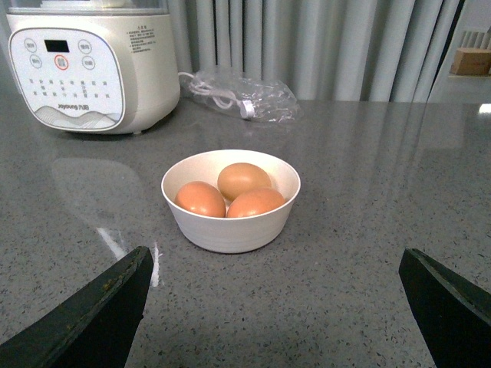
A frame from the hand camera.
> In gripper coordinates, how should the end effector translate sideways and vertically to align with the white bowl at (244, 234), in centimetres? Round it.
1 cm to the left / 7 cm down
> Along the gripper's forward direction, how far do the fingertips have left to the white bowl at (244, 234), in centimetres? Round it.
around 10 cm
